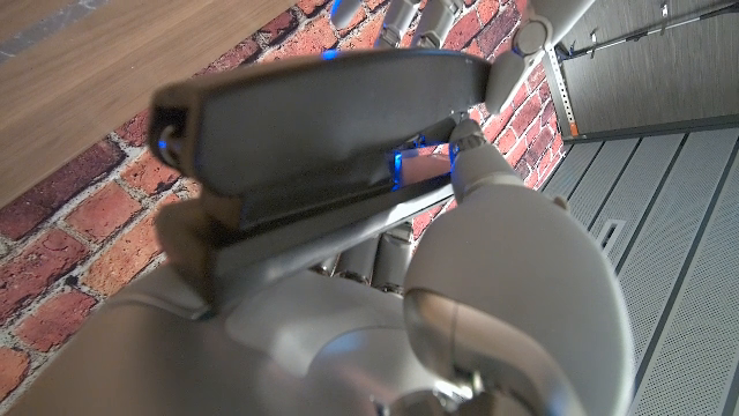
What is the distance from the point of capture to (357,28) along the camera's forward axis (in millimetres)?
588

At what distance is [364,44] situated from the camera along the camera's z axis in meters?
0.598

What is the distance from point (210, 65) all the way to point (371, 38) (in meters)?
0.349

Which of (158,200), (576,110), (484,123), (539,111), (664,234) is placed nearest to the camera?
(158,200)

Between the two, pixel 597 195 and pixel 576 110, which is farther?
pixel 576 110

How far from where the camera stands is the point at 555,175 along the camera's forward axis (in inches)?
70.94

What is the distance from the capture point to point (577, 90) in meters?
1.705

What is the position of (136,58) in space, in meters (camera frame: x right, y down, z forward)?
(-0.287, -0.177, 0.310)

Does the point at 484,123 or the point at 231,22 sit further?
the point at 484,123

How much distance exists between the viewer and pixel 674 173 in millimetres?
1336

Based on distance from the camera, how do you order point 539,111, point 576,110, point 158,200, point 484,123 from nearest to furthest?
point 158,200, point 484,123, point 539,111, point 576,110

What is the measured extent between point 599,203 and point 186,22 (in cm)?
193.5

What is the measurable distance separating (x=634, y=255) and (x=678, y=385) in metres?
0.521

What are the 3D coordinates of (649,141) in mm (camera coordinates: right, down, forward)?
(1641, -414, 1530)

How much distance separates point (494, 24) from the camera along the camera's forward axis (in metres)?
0.783

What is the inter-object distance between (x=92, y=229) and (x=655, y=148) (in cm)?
236.9

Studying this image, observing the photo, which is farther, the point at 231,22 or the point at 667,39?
the point at 667,39

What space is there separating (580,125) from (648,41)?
0.511 meters

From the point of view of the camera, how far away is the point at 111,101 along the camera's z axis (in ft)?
1.129

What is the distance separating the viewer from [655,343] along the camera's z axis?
1.000 meters

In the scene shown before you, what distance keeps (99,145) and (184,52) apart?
0.658 feet

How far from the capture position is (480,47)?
0.767 metres

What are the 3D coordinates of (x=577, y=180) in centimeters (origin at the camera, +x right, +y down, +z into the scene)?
(132.3, -21.6, 166.7)
